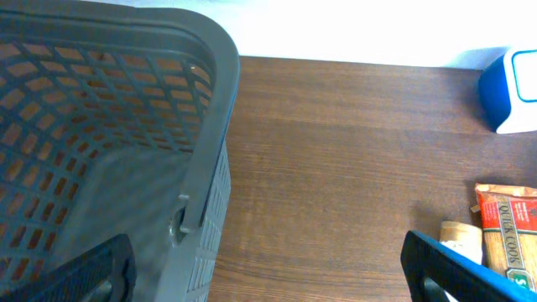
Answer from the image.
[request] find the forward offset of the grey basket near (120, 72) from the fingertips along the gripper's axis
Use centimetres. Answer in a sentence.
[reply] Measured along the approach axis, the fingertips are short of the grey basket near (120, 72) by 23.8 centimetres.
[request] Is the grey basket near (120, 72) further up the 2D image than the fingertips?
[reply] Yes.
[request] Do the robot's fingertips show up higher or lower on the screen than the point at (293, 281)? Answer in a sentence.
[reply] In the image, the robot's fingertips appear higher than the point at (293, 281).
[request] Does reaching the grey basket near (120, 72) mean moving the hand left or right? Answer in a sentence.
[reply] Measured against the claw, the grey basket near (120, 72) lies left.
